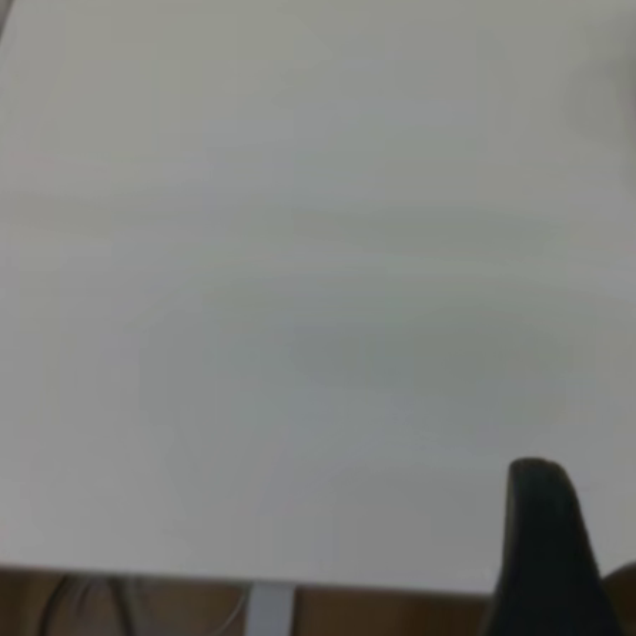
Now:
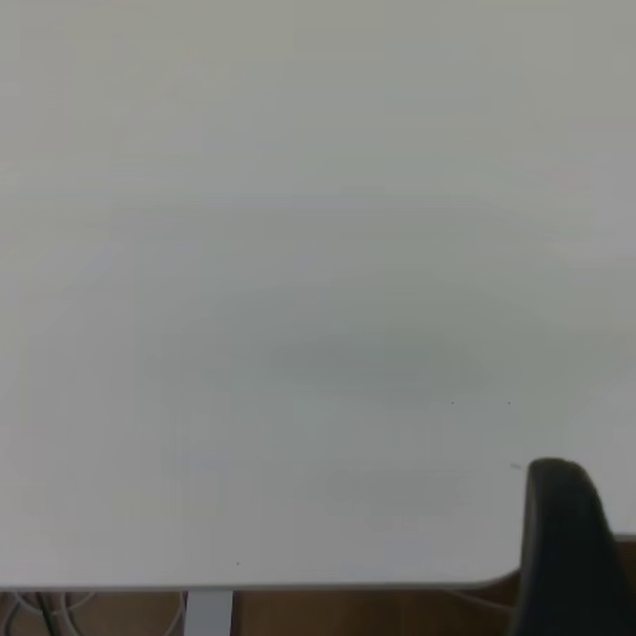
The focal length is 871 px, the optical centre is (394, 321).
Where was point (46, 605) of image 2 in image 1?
[118, 586]
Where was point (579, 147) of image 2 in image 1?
out of view
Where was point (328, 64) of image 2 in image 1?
[418, 87]
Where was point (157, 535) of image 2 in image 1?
[243, 533]
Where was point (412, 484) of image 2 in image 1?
[485, 499]
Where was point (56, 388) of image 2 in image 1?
[154, 389]
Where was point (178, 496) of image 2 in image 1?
[264, 497]
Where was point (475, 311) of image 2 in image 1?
[552, 334]
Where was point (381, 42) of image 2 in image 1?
[470, 66]
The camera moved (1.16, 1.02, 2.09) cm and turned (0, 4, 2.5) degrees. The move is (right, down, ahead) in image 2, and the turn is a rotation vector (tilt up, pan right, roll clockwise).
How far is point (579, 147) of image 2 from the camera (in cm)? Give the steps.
Match in image 1: out of view, so can't triangulate
Depth: about 57.8 cm
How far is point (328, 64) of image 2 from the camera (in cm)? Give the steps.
Match in image 1: (418, 87)
Lens distortion: small
Without the rotation = (418, 87) rotated by (0, -4, -2.5) degrees = (347, 87)
Parallax in y = 87 - 64 = 23 px
Pixels from centre = 87 - 321 = -234 px
Depth = (focal length * move down - pixels from centre * move ahead) / parallax = (871 * 1.02 - (-234) * 2.09) / 23 = (888.42 - (-489.06)) / 23 = 1377.48 / 23 = 59.9 cm
